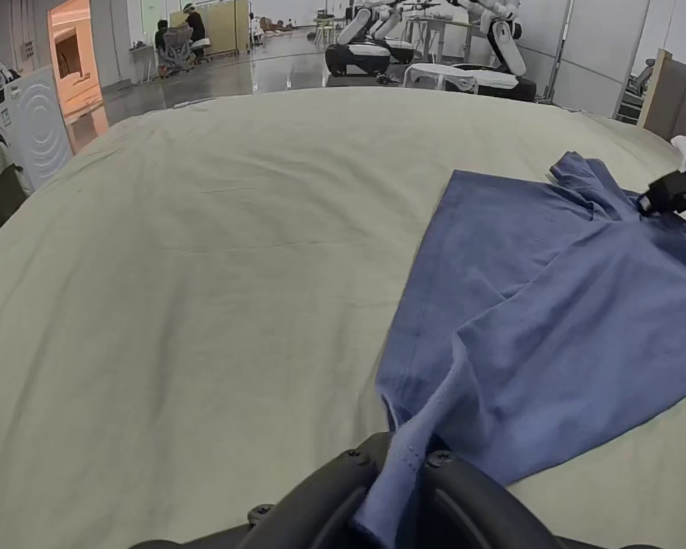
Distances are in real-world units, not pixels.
spatial distance the spot at (254,440) to the spot at (525,366)	7 inches
the spot at (447,192) depth (from camera)	14 inches
the spot at (166,331) depth (from camera)	9 inches
Euclidean the spot at (166,331)–the spot at (634,351)	14 inches
the spot at (525,366) depth from viewpoint	7 inches
depth separation the spot at (634,351) to the spot at (446,17)	106 inches
the spot at (447,192) / the spot at (446,17) distance	150 inches
